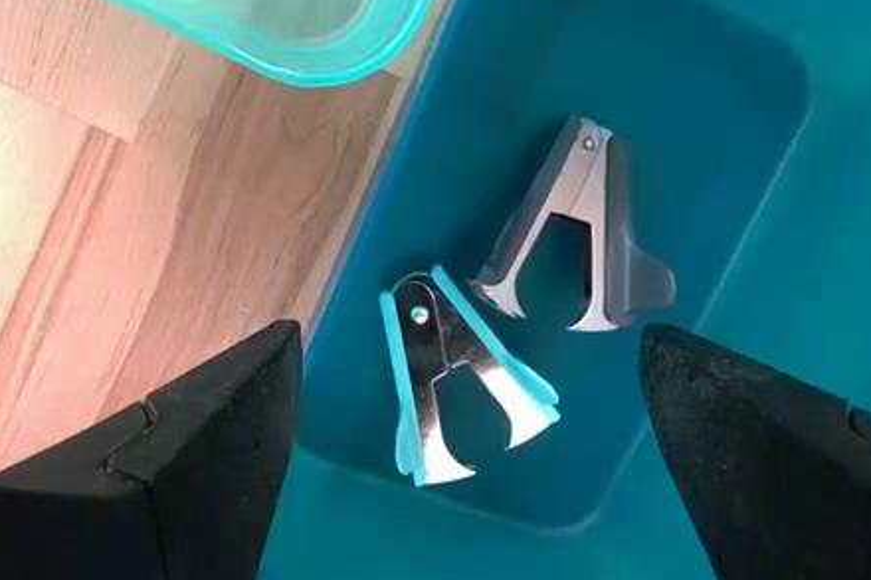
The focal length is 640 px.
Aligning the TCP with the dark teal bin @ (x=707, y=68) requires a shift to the right.
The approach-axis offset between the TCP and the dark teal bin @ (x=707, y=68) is 9.4 cm.
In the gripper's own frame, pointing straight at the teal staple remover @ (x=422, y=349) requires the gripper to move down.
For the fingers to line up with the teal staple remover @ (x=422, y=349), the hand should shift 0.8 cm left.
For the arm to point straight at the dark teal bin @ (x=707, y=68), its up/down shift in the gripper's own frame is 4.2 cm up.
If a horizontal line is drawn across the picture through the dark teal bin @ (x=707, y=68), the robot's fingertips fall below it.
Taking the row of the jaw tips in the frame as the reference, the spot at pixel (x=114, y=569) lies below it.
